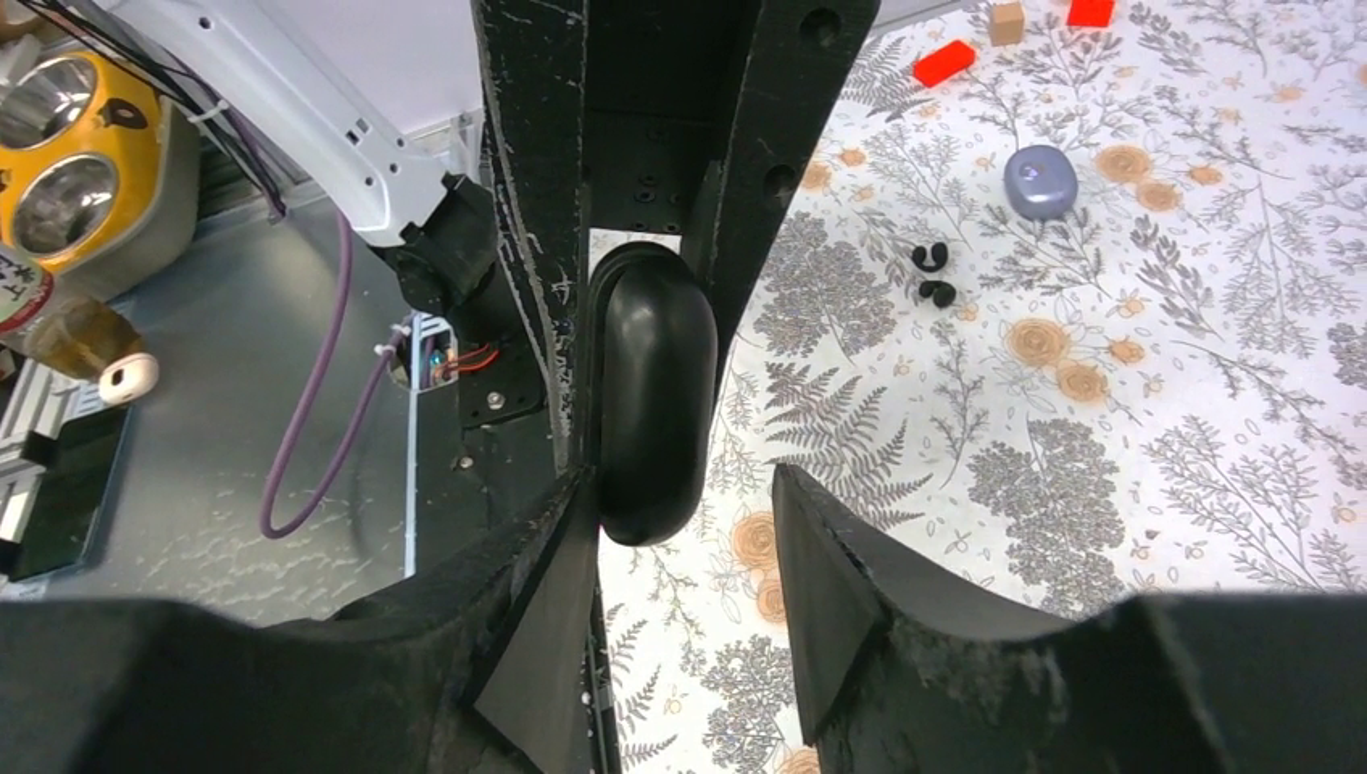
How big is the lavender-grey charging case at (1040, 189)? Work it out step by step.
Real size ~ 6.1 cm
Edge pixels: (1040, 145), (1040, 221)
Size in the image = 221 - 145 = 76 px
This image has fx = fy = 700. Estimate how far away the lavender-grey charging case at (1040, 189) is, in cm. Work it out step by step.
Depth = focal length * real size / size in the image = 700 * 6.1 / 76 = 56.2 cm
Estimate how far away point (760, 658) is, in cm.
42.7
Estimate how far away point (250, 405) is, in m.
0.63
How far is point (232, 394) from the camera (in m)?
0.65
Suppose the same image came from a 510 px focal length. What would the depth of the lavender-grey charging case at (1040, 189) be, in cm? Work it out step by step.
Depth = focal length * real size / size in the image = 510 * 6.1 / 76 = 40.9 cm
